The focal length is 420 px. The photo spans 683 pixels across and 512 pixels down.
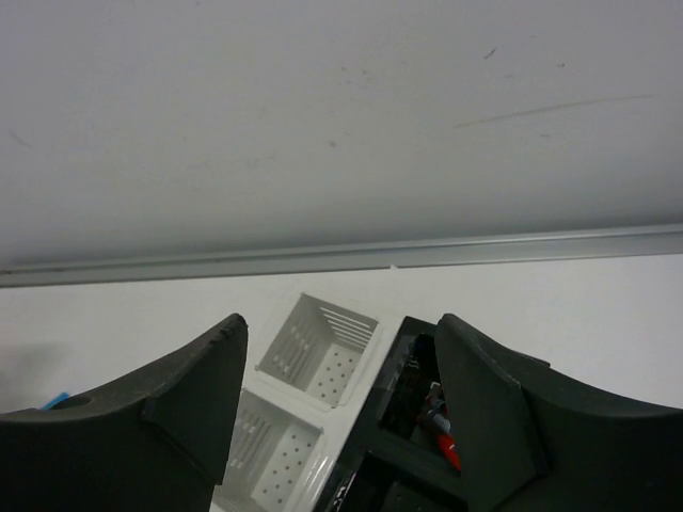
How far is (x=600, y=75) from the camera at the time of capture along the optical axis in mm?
366

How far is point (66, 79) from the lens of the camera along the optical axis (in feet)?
1.447

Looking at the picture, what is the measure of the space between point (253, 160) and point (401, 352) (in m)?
0.305

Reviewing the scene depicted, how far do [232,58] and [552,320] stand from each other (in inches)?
16.11

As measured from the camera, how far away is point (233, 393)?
128 millimetres

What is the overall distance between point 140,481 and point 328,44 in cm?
38.4

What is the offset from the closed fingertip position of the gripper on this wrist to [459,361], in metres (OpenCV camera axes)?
(0.034, 0.006, -0.030)

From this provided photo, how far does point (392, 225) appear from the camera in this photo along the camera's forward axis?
55.3 cm

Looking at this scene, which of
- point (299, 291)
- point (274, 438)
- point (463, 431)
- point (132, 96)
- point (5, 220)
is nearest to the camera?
point (463, 431)

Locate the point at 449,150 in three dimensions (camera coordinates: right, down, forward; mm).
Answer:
(111, -116, 450)

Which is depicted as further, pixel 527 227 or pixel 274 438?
pixel 527 227

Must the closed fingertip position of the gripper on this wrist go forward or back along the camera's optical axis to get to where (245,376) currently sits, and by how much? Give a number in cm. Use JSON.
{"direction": "forward", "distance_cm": 18.0}

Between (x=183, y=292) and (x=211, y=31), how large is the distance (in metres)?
0.334

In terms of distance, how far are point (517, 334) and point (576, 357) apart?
57 mm

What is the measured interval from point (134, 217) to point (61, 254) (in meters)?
0.221

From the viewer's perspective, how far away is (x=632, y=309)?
411 millimetres

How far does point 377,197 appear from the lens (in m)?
0.519

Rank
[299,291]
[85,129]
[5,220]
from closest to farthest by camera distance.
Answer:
[299,291], [85,129], [5,220]

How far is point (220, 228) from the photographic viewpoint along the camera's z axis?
60.7 cm

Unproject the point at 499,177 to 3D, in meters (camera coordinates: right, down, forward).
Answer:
(0.172, -0.091, 0.469)

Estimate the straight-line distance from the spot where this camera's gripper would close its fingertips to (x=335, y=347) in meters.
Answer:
0.297

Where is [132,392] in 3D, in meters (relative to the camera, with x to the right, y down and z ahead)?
(-0.041, 0.026, 0.080)

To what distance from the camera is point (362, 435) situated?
0.282 metres

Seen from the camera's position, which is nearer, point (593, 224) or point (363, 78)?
point (363, 78)

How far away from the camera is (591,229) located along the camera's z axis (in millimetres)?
495

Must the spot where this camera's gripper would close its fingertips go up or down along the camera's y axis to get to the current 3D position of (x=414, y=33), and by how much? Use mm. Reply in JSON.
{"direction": "up", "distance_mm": 217}

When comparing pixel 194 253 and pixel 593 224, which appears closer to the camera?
pixel 593 224
